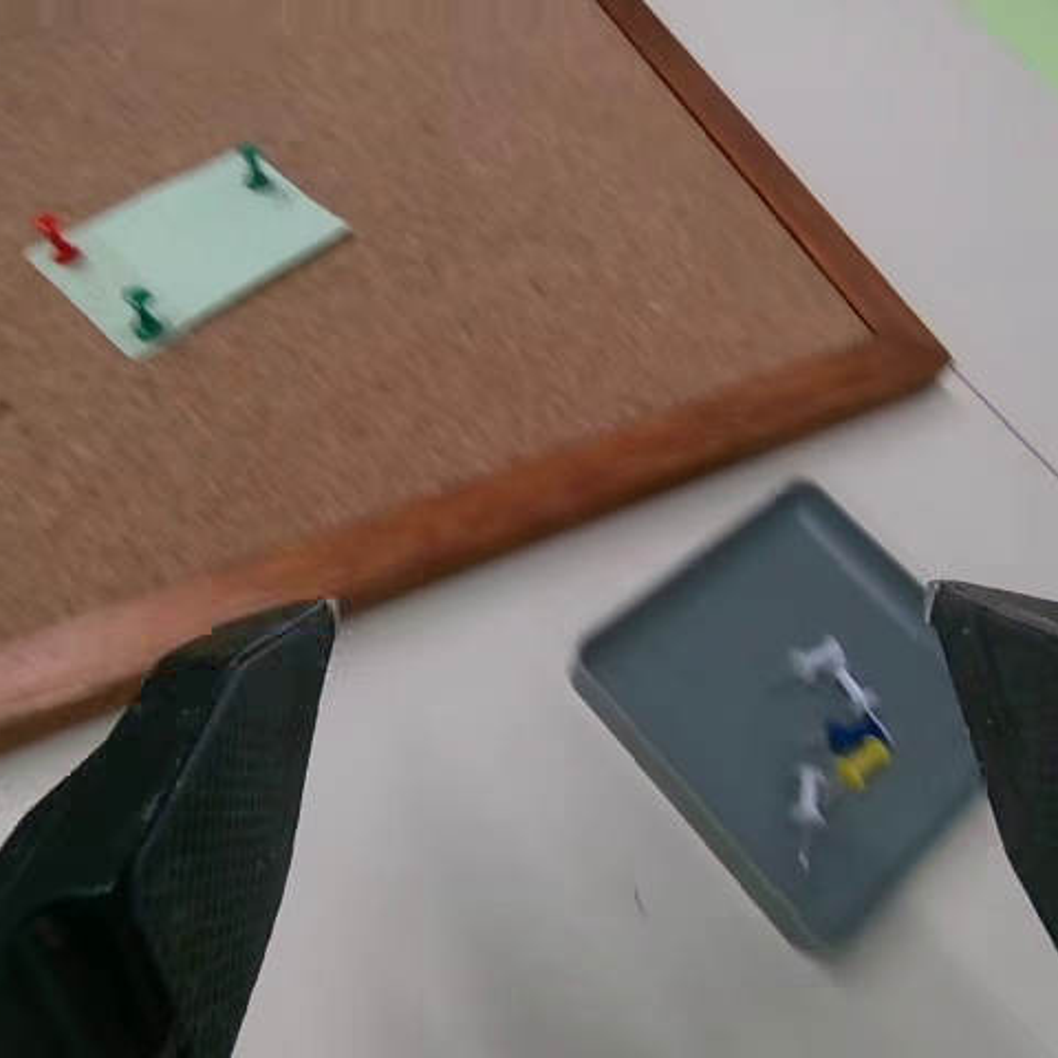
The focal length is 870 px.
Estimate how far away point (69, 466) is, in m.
0.21
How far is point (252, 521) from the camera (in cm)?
21.3
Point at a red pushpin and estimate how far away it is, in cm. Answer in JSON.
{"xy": [47, 225], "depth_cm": 24.1}
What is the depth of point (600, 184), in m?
0.29
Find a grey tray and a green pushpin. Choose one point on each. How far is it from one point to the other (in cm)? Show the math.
Grey tray: at (684, 673), depth ≈ 22.2 cm
Green pushpin: at (150, 329), depth ≈ 23.4 cm
Gap across the image ≈ 16.9 cm
Depth gap = 23.4 - 22.2 = 1.2 cm
Total distance = √(gap across the image² + depth gap²) = √(16.9² + 1.2²) = 16.9 cm
